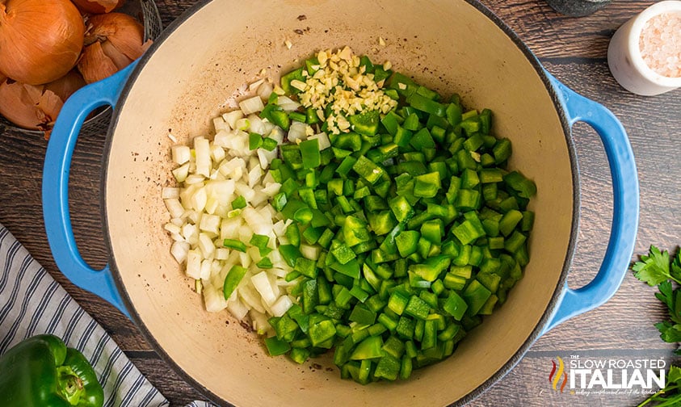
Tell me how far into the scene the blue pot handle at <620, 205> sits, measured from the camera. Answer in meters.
0.482
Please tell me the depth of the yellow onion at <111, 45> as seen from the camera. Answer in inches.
20.7
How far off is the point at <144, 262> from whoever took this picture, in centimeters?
52.9
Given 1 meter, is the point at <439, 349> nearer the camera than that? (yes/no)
yes
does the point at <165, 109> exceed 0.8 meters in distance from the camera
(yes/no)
no
